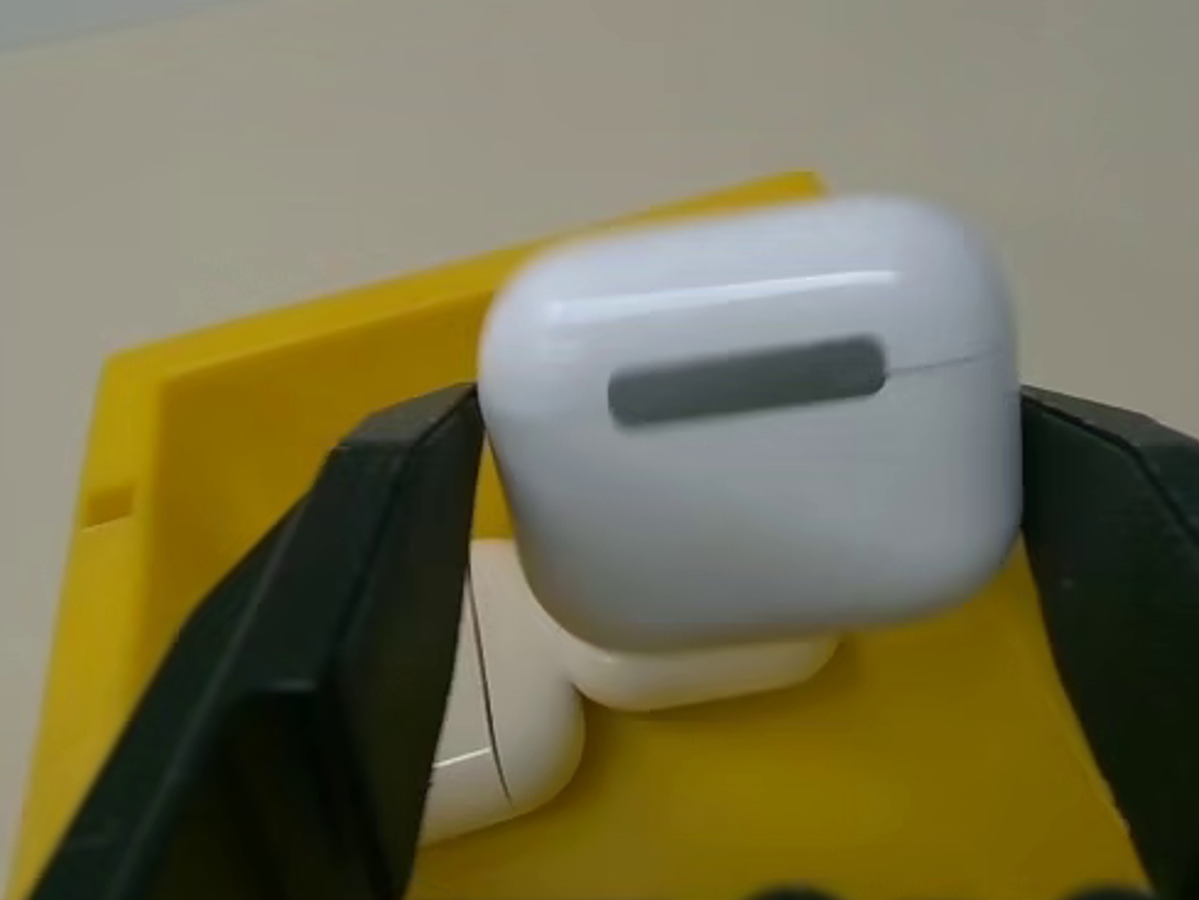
Q1. From the camera, how far is the white case (inches)?
A1. about 3.4 inches

Q2. The white case width (inches)?
A2. about 1.9 inches

